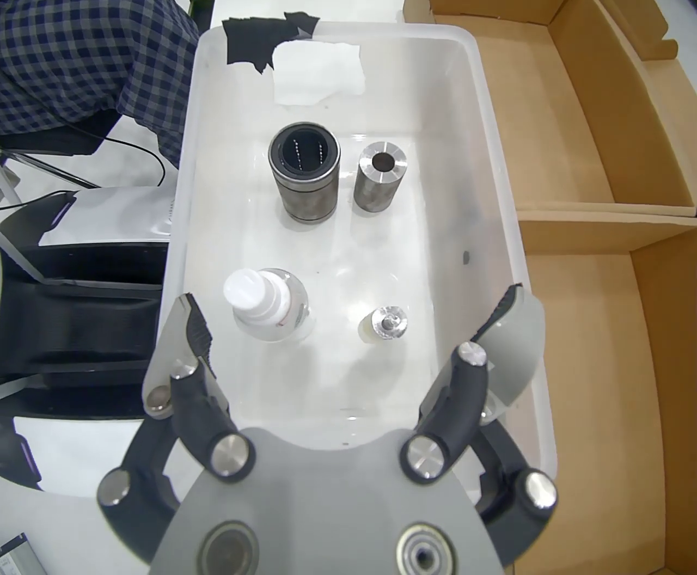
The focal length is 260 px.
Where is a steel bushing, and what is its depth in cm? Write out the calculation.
Pixel: (381, 176)
Opposite edges: (361, 208), (392, 143)
Apparent size = sqrt((392 - 361)**2 + (208 - 143)**2) = 72 px
Real size ~ 6.1 cm
Distance = focal length * real size / apparent size = 260 * 6.1 / 72 = 22.0 cm
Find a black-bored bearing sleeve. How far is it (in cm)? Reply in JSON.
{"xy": [304, 173], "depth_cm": 18.0}
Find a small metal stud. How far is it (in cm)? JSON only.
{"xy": [384, 323], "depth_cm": 18.1}
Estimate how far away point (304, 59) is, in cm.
19.2
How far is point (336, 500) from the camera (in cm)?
5.1
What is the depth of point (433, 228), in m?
0.242
